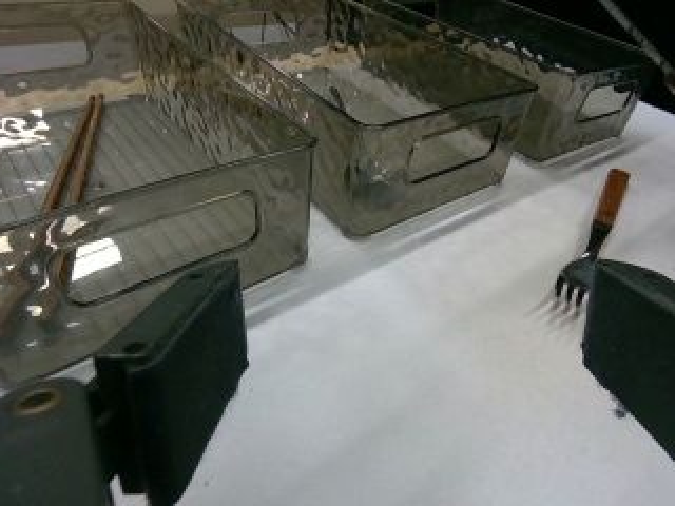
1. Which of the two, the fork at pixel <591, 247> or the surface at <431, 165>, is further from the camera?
the surface at <431, 165>
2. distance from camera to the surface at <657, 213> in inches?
13 inches
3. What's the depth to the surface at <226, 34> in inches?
13 inches
